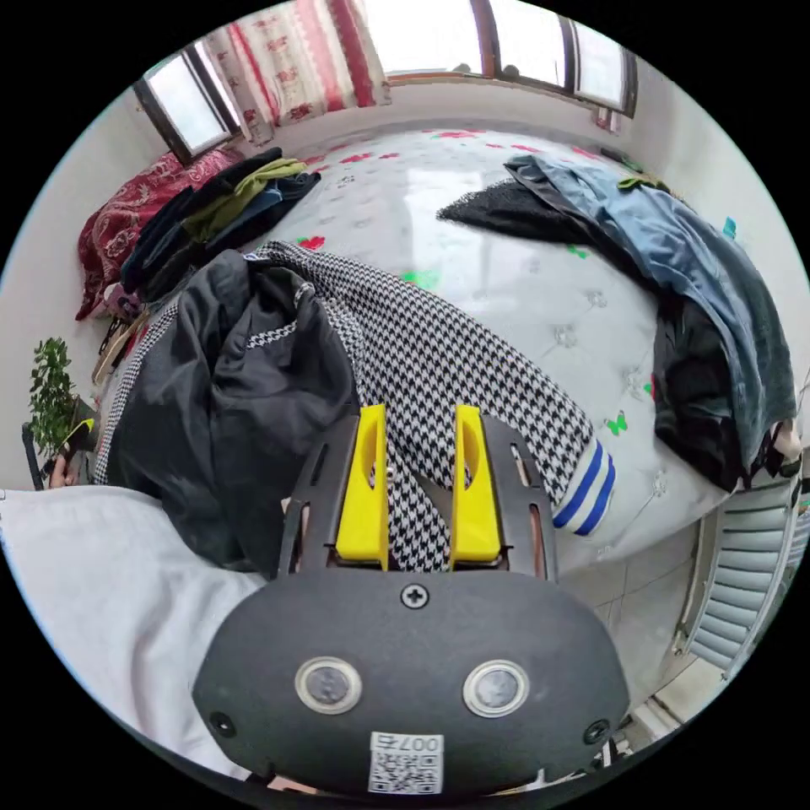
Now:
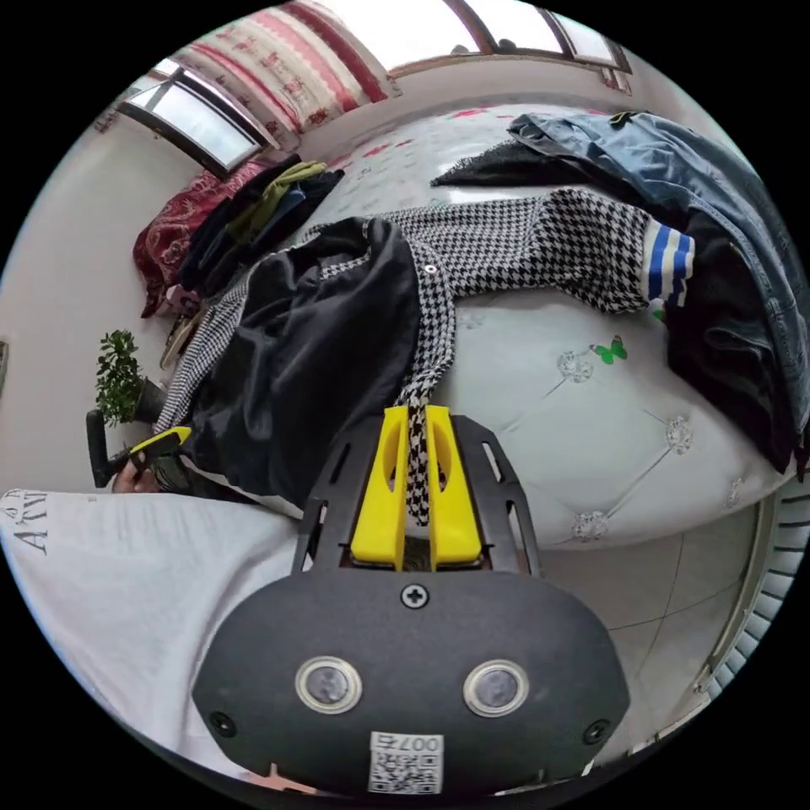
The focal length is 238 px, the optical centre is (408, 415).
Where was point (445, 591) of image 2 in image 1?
on the gripper
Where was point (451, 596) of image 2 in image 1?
on the gripper
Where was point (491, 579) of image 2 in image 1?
on the gripper
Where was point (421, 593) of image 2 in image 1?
on the gripper
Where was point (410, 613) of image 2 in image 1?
on the gripper
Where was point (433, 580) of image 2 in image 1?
on the gripper
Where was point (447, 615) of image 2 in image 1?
on the gripper
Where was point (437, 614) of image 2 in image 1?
on the gripper
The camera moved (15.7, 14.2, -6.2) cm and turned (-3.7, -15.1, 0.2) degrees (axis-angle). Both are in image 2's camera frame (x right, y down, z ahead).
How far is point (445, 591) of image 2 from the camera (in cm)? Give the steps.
Same point in image 1: it moves with the camera, so can't triangulate
Depth by eye ≈ 4.5 cm
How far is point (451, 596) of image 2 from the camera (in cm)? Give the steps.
Same point in image 1: it moves with the camera, so can't triangulate
Depth by eye ≈ 4.4 cm
